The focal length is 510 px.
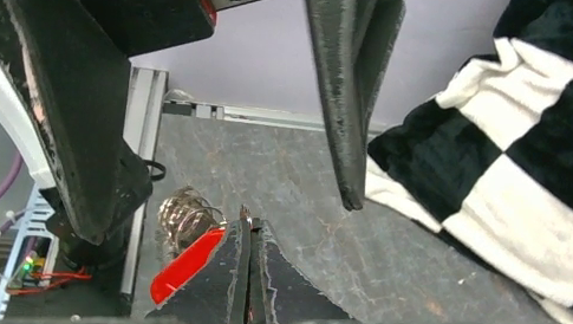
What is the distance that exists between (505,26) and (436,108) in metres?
0.122

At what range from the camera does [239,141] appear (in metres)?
0.692

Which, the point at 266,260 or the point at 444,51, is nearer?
the point at 266,260

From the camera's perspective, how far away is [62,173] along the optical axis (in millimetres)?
149

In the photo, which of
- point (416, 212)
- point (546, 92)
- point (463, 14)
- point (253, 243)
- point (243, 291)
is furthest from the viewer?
point (463, 14)

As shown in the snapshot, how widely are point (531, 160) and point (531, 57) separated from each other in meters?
0.113

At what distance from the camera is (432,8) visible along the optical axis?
700mm

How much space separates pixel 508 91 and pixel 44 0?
548 mm

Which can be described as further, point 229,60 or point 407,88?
point 407,88

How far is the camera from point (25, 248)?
514 mm

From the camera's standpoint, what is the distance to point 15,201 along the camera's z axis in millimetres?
551

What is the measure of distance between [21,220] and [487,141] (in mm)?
530

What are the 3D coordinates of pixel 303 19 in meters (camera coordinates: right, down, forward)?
(0.021, -0.193, 0.699)

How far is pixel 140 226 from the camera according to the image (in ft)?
1.857

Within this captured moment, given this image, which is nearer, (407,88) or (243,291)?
(243,291)

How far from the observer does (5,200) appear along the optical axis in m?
0.548

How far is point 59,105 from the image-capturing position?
149 mm

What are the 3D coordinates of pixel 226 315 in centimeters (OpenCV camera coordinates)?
(-1.0, 2.4, 8.0)

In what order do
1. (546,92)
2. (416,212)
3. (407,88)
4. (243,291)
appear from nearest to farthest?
(243,291)
(546,92)
(416,212)
(407,88)

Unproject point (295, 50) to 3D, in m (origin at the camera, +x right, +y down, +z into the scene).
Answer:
(0.012, -0.159, 0.732)

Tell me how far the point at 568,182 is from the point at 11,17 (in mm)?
553

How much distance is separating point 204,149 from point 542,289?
437 millimetres

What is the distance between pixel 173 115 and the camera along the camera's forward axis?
0.699 m
